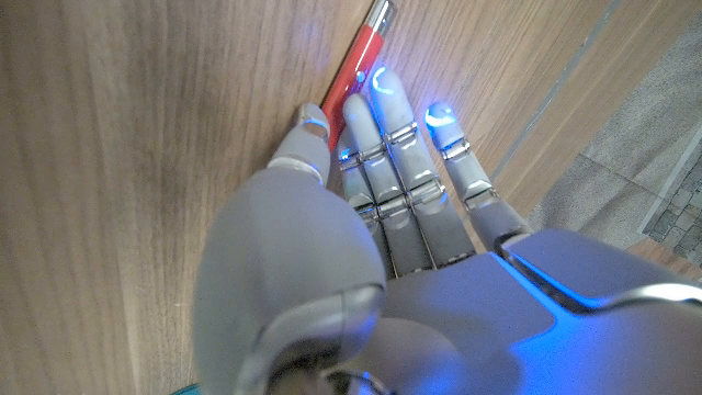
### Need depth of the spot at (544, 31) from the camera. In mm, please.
That's 176 millimeters.

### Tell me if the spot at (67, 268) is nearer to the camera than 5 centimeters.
no

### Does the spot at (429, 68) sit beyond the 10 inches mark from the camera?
no

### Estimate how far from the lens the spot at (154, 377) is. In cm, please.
Somewhere near 18.3 centimeters.

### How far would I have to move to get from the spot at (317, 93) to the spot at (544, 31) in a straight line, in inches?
Roughly 7.0 inches in a straight line.

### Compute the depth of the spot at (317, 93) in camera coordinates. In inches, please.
It's roughly 4.7 inches from the lens.

